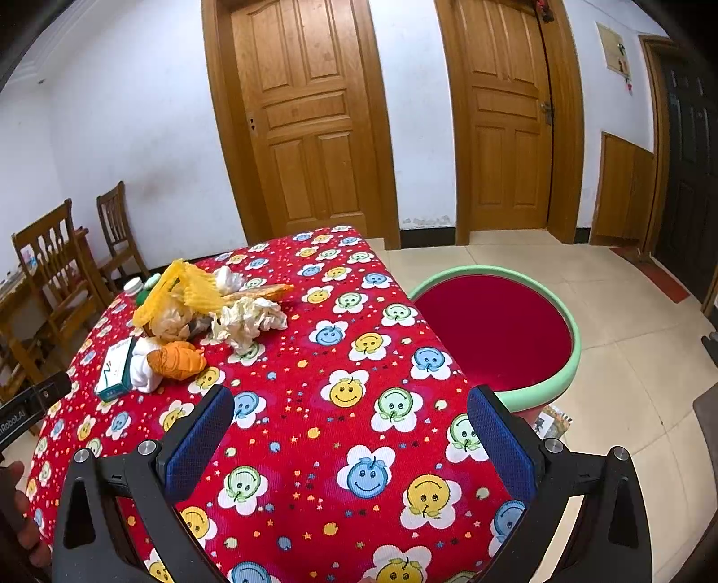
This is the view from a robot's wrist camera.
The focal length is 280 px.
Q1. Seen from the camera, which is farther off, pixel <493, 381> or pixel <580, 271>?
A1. pixel <580, 271>

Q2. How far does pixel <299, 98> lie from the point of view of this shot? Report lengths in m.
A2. 1.33

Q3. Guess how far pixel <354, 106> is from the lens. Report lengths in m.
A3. 1.34

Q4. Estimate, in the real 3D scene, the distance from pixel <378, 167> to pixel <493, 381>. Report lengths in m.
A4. 1.32

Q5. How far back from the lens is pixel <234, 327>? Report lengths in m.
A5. 0.25

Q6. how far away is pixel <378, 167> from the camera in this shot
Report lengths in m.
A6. 1.40

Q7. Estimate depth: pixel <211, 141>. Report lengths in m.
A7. 1.30

